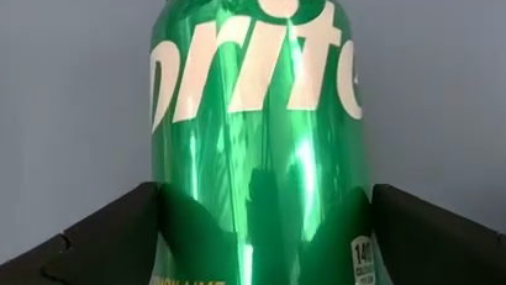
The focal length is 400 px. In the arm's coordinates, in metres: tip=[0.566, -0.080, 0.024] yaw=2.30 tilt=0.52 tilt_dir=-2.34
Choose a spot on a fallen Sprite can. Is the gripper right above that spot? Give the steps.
Fallen Sprite can: at (257, 142)
Going straight down, the gripper lands at: (267, 203)
Error right in the picture ≈ -0.002 m
Error up in the picture ≈ 0.014 m
Picture right, in the arm's axes = (cos(yaw), sin(yaw)) = (cos(2.30), sin(2.30)) = (-0.666, 0.746)
Picture up, in the arm's axes = (-sin(yaw), cos(yaw)) = (-0.746, -0.666)
Move = error right × picture right + error up × picture up = -0.002 × (-0.666, 0.746) + 0.014 × (-0.746, -0.666) = (-0.009, -0.011) m
New position = tip + move = (0.566, -0.080) + (-0.009, -0.011) = (0.557, -0.091) m
Distance to move = √((-0.009)² + (-0.011)²) = 0.014 m
Lined up (within 0.02 m)? 0.014 < 0.02, so yes
